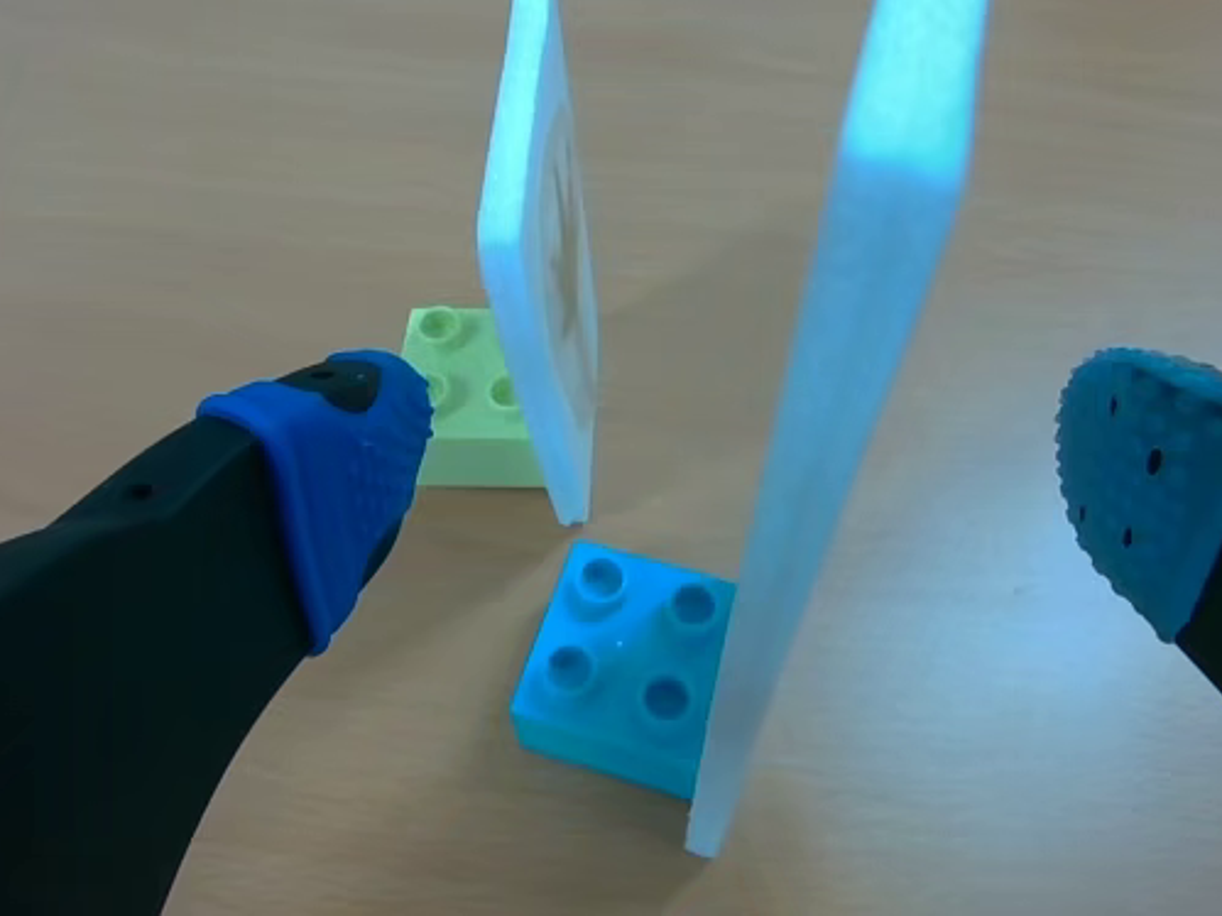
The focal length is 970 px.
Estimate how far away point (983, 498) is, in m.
0.20
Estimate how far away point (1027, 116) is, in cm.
27.5
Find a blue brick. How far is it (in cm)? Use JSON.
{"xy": [603, 662], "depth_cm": 15.3}
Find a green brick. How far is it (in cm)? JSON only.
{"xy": [459, 390], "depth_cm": 18.4}
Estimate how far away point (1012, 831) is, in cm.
16.2
